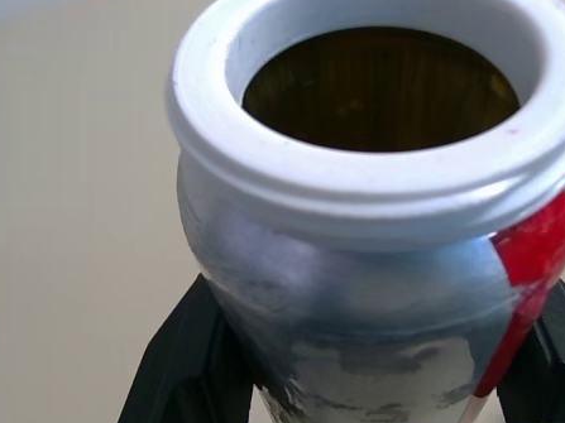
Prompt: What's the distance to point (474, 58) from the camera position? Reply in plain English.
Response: Point (474, 58) sits about 8 cm away.

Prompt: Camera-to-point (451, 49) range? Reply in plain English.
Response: Close to 8 cm.

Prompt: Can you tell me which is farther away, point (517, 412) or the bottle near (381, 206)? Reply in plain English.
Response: Point (517, 412) is further away.

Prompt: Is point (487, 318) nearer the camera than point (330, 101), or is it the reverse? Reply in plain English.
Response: Point (487, 318).

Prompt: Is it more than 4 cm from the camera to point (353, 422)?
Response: yes

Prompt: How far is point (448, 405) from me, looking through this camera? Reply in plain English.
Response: I'd estimate 8 cm.

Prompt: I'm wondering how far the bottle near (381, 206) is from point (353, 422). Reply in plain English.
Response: roughly 5 cm

